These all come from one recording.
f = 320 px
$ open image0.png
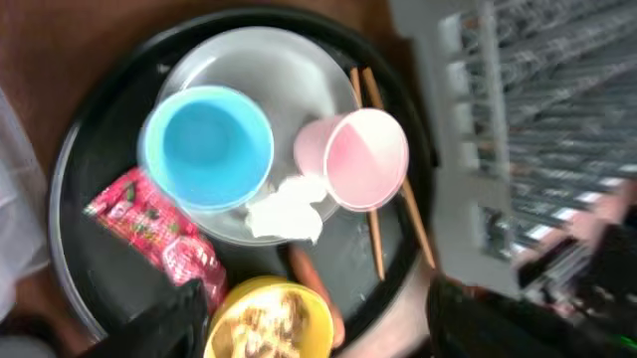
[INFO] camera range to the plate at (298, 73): 30 cm
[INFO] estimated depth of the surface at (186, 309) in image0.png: 8 cm
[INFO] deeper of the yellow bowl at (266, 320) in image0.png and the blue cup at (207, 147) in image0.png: the yellow bowl
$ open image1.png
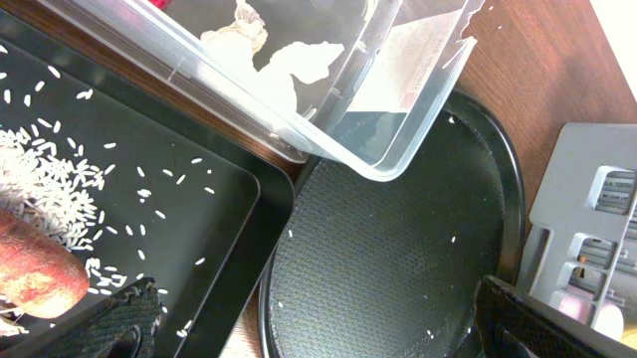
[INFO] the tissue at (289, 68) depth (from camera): 22 cm
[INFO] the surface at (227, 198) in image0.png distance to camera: 21 cm
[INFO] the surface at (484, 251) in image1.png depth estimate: 41 cm
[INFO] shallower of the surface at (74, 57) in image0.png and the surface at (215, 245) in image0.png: the surface at (74, 57) in image0.png
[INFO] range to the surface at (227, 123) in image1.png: 23 cm
